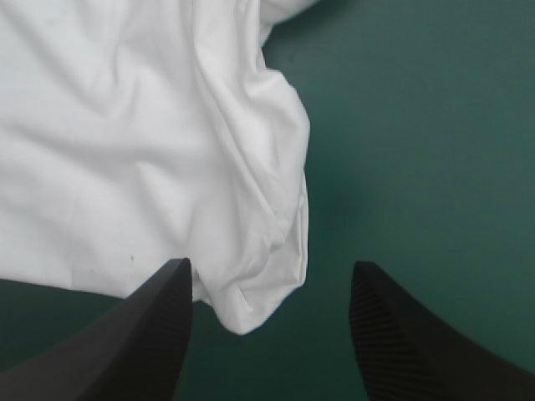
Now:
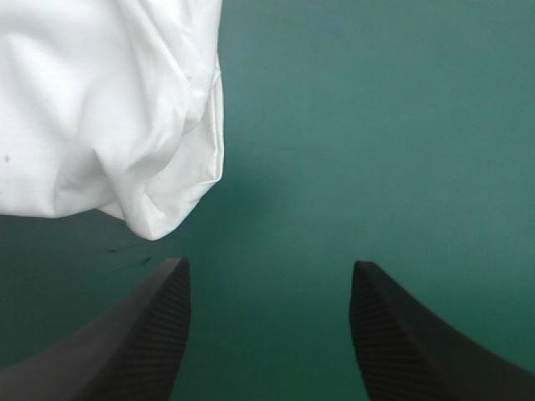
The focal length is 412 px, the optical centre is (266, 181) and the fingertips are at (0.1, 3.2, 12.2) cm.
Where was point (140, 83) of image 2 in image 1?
[235, 209]
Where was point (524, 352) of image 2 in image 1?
out of view
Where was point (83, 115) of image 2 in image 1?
[191, 226]
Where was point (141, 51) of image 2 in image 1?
[237, 186]
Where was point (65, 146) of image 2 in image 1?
[177, 250]
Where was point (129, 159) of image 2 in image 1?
[222, 282]
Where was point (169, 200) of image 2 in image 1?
[258, 297]
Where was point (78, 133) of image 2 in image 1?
[187, 241]
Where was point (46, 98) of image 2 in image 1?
[164, 211]
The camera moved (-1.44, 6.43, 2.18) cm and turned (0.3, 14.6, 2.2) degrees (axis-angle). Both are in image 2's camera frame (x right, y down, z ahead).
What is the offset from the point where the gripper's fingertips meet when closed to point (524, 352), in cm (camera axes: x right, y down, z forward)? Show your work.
Match in image 1: out of view, so can't triangulate
Depth: about 27.8 cm
Right of the camera: about 17.2 cm
Down from the camera: about 11.4 cm
Offset = (right, down, depth) - fingertips = (17.2, 11.4, 27.8) - (0.1, 3.2, 12.2) = (17.1, 8.2, 15.6) cm
If I closed now, would that point be between the fingertips? no
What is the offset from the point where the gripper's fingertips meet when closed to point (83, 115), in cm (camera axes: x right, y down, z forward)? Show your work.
Match in image 1: (191, 226)
Lens distortion: small
Without the rotation = (191, 226) rotated by (-0.3, -14.6, -2.2) degrees = (77, 237)
Shift in y = 237 - 115 = 122 px
Pixels from centre = 237 - 181 = 56 px
Depth = (focal length * move down - pixels from centre * move ahead) / shift = (412 * 6.43 - 56 * 2.18) / 122 = (2649.16 - 122.08) / 122 = 2527.08 / 122 = 20.7 cm
Right of the camera = (x - centre x) * depth / focal length = (83 - 266) * 20.7 / 412 = -9.2 cm
Down from the camera = (y - centre y) * depth / focal length = (115 - 181) * 20.7 / 412 = -3.3 cm
Offset = (right, down, depth) - fingertips = (-9.2, -3.3, 20.7) - (0.1, 3.2, 12.2) = (-9.3, -6.5, 8.5) cm
If I closed now, would that point be between the fingertips? no
